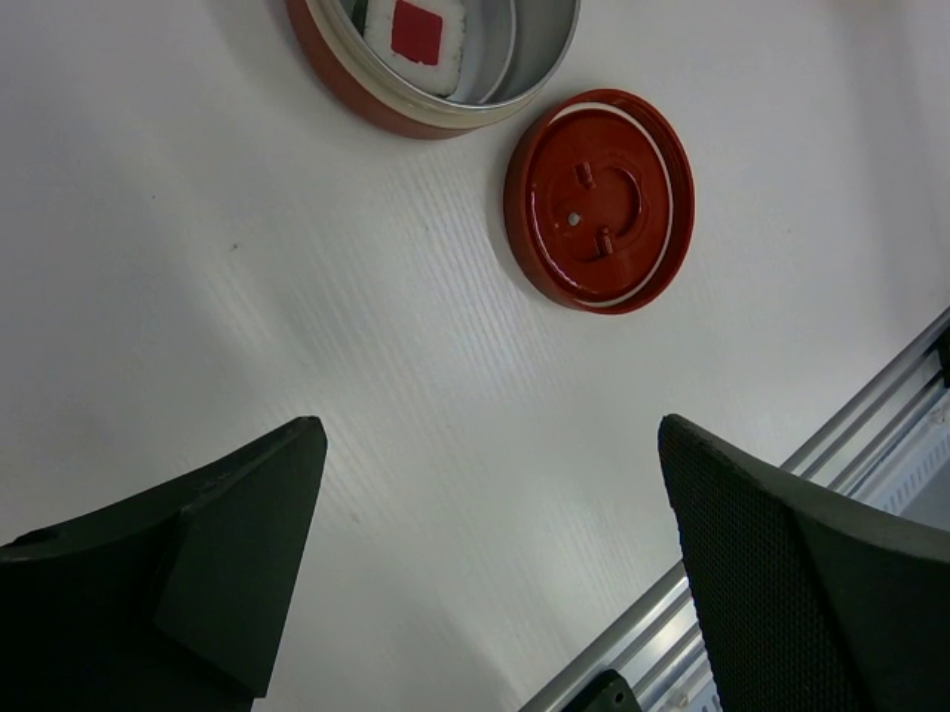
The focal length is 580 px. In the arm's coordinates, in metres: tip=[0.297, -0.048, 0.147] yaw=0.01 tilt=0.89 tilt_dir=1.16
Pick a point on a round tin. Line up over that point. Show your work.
Round tin: pixel (358, 82)
Where the gripper would land: (358, 377)
Gap right in the picture ≈ -0.008 m
Gap up in the picture ≈ 0.118 m
Picture right, in the arm's axes = (cos(yaw), sin(yaw)) = (cos(0.01), sin(0.01)) = (1.000, 0.010)
Picture up, in the arm's axes = (-sin(yaw), cos(yaw)) = (-0.010, 1.000)
Move = gap right · picture right + gap up · picture up = -0.008 · (1.000, 0.010) + 0.118 · (-0.010, 1.000) = (-0.009, 0.118) m
Target = tip + move = (0.297, -0.048) + (-0.009, 0.118) = (0.288, 0.070) m
Length of the move = √((-0.009)² + 0.118²) = 0.118 m
Already lined up (within 0.02 m)? 0.118 ≥ 0.02, so no
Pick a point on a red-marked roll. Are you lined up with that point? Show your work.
Red-marked roll: pixel (419, 30)
Where the gripper would land: (358, 377)
Gap right in the picture ≈ 0.017 m
Gap up in the picture ≈ 0.144 m
Picture right, in the arm's axes = (cos(yaw), sin(yaw)) = (cos(0.01), sin(0.01)) = (1.000, 0.010)
Picture up, in the arm's axes = (-sin(yaw), cos(yaw)) = (-0.010, 1.000)
Move = gap right · picture right + gap up · picture up = 0.017 · (1.000, 0.010) + 0.144 · (-0.010, 1.000) = (0.016, 0.144) m
Target = tip + move = (0.297, -0.048) + (0.016, 0.144) = (0.313, 0.096) m
Length of the move = √(0.016² + 0.144²) = 0.145 m
Lined up (within 0.02 m)? 0.145 ≥ 0.02, so no
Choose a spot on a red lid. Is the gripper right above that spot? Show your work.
Red lid: pixel (601, 200)
Where the gripper would land: (358, 377)
Gap right in the picture ≈ 0.135 m
Gap up in the picture ≈ 0.091 m
Picture right, in the arm's axes = (cos(yaw), sin(yaw)) = (cos(0.01), sin(0.01)) = (1.000, 0.010)
Picture up, in the arm's axes = (-sin(yaw), cos(yaw)) = (-0.010, 1.000)
Move = gap right · picture right + gap up · picture up = 0.135 · (1.000, 0.010) + 0.091 · (-0.010, 1.000) = (0.134, 0.092) m
Target = tip + move = (0.297, -0.048) + (0.134, 0.092) = (0.431, 0.044) m
Length of the move = √(0.134² + 0.092²) = 0.163 m
Lined up (within 0.02 m)? 0.163 ≥ 0.02, so no
